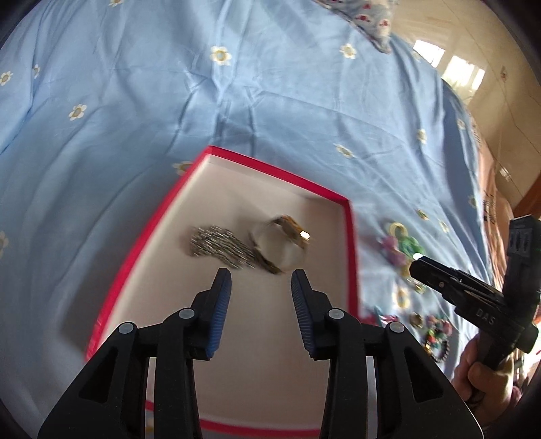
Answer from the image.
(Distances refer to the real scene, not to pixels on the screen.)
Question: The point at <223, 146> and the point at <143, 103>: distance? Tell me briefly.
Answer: Straight line: 200 mm.

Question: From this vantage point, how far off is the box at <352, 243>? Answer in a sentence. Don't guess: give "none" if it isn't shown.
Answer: I'd estimate 234 mm.

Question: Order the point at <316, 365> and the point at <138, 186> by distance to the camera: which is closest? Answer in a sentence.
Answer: The point at <316, 365> is closer.

